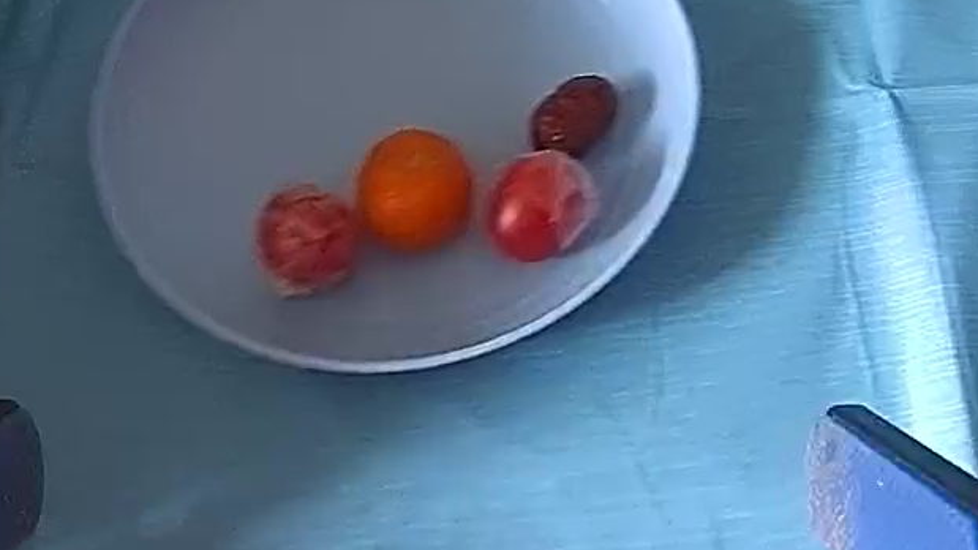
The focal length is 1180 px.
Query: If a grasp were aimed at the exact centre of this view, on which side of the pale lilac bowl at (x=184, y=87) would the gripper close, left or right?
Result: Right
Query: Splitting the image down the middle, would the right piece hold less or more of the blue patterned cloth at (x=942, y=182) than the left piece?
Result: More
